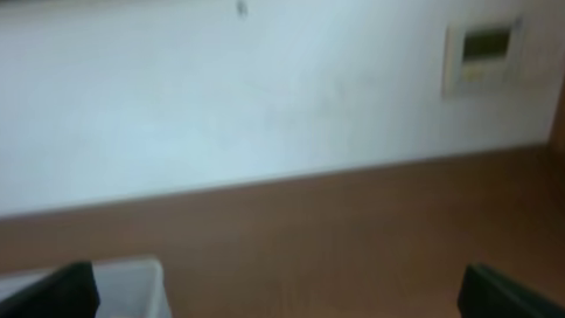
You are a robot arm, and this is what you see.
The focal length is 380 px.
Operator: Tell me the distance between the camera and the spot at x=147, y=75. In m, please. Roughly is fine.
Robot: 0.65
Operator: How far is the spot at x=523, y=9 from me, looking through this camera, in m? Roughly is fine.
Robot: 0.63
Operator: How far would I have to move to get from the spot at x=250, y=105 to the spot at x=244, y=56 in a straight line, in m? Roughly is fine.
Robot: 0.09
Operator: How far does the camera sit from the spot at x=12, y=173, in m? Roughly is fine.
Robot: 0.73
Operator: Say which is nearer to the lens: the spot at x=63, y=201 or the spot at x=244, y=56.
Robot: spot at x=244, y=56
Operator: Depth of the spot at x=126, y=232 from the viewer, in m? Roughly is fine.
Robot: 0.67
